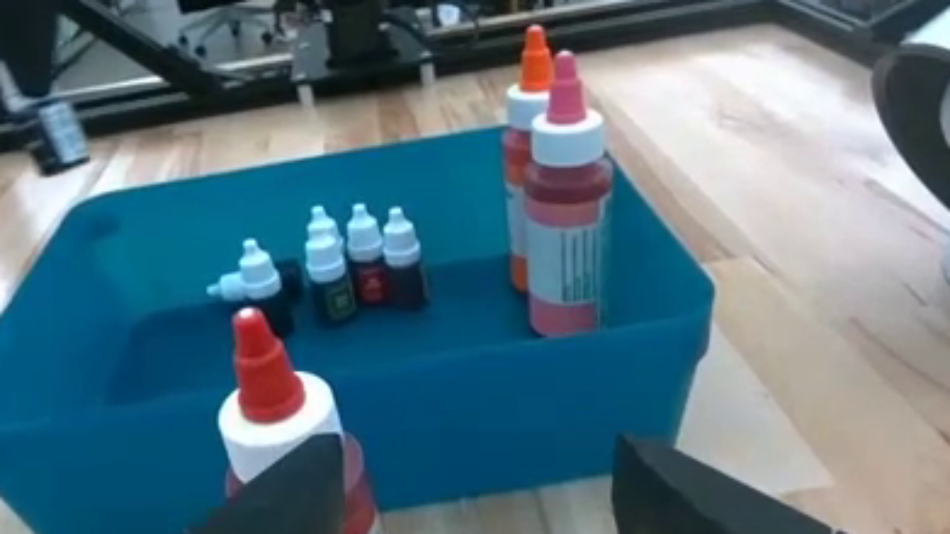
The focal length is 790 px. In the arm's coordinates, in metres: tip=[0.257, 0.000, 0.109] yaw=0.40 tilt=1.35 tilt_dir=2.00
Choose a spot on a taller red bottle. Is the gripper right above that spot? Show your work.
Taller red bottle: at (280, 408)
Going straight down, the gripper lands: below the picture
Error right in the picture ≈ -0.042 m
Error up in the picture ≈ 0.056 m
Picture right, in the arm's axes = (cos(yaw), sin(yaw)) = (cos(0.40), sin(0.40)) = (0.921, 0.389)
Picture up, in the arm's axes = (-sin(yaw), cos(yaw)) = (-0.389, 0.921)
Move = error right × picture right + error up × picture up = -0.042 × (0.921, 0.389) + 0.056 × (-0.389, 0.921) = (-0.060, 0.035) m
New position = tip + move = (0.257, 0.000) + (-0.060, 0.035) = (0.197, 0.035) m
Length of the move = √((-0.060)² + 0.035²) = 0.069 m
Lined up (within 0.02 m)? 0.069 ≥ 0.02, so no
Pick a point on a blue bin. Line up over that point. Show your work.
Blue bin: at (489, 408)
Going straight down, the gripper lands: below the picture
Error right in the picture ≈ 0.008 m
Error up in the picture ≈ 0.116 m
Picture right, in the arm's axes = (cos(yaw), sin(yaw)) = (cos(0.40), sin(0.40)) = (0.921, 0.389)
Picture up, in the arm's axes = (-sin(yaw), cos(yaw)) = (-0.389, 0.921)
Move = error right × picture right + error up × picture up = 0.008 × (0.921, 0.389) + 0.116 × (-0.389, 0.921) = (-0.038, 0.110) m
New position = tip + move = (0.257, 0.000) + (-0.038, 0.110) = (0.219, 0.110) m
Length of the move = √((-0.038)² + 0.110²) = 0.116 m
Lined up before moving (within 0.02 m)? 0.116 ≥ 0.02, so no
